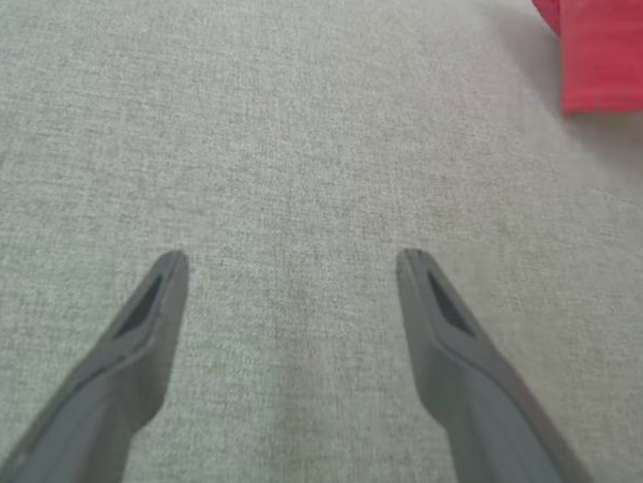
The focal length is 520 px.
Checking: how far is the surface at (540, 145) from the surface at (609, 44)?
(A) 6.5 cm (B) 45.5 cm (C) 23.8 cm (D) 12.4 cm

(A) 6.5 cm

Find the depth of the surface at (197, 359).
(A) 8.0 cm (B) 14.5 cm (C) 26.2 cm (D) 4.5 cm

(B) 14.5 cm

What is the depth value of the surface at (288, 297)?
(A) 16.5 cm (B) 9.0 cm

(A) 16.5 cm

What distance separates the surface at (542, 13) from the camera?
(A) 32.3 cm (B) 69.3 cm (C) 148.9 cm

(A) 32.3 cm

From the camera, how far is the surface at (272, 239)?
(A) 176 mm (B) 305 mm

(A) 176 mm

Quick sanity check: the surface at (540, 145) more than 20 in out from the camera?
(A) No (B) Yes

(A) No

